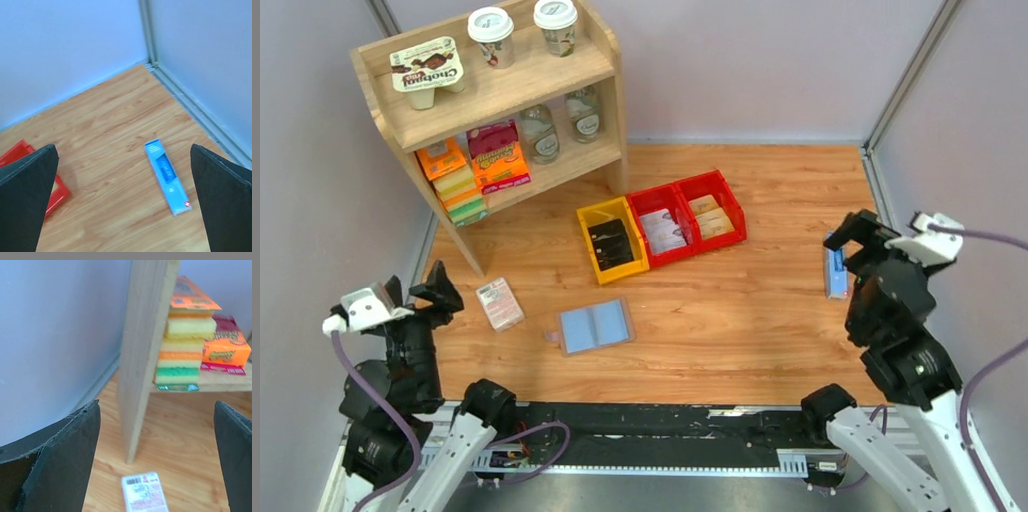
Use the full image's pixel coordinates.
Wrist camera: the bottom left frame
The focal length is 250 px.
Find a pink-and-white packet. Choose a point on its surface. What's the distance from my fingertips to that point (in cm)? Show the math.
Where the fingertips would meet: at (156, 405), depth ≈ 14.9 cm
Pink-and-white packet: at (144, 492), depth ≈ 42.9 cm
Ahead = object depth − fingertip depth = 42.9 − 14.9 = 28.0 cm
Right of the fingertips ≈ -2.5 cm
Down from the fingertips ≈ 18.4 cm
Distance = √(ahead² + right² + down²) = √(28.0² + (-2.5)² + 18.4²) = 33.6 cm
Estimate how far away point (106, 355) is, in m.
0.720
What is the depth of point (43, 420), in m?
0.517
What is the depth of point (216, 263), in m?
0.660
